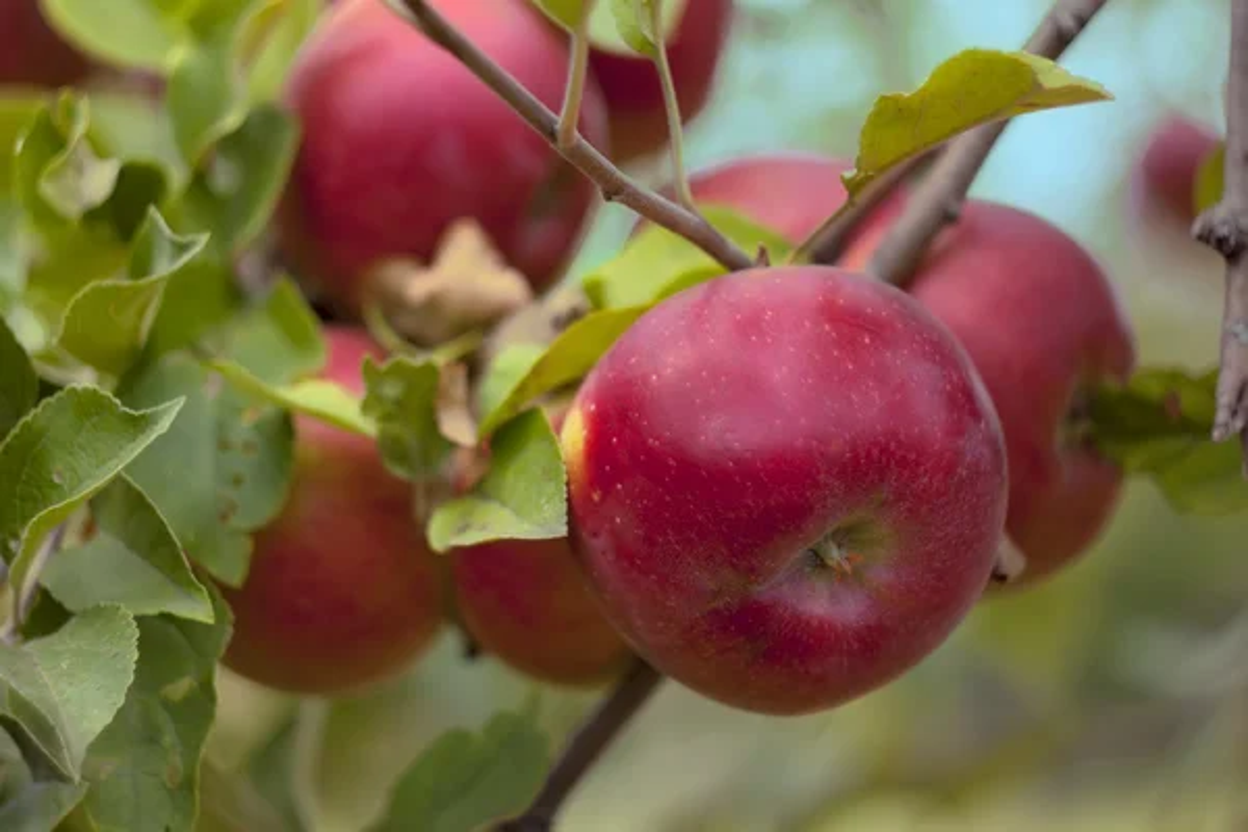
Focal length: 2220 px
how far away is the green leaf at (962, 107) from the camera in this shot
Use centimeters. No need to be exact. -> approximately 37 cm
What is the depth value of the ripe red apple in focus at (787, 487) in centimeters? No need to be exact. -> approximately 36 cm
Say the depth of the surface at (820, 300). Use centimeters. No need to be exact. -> approximately 38 cm
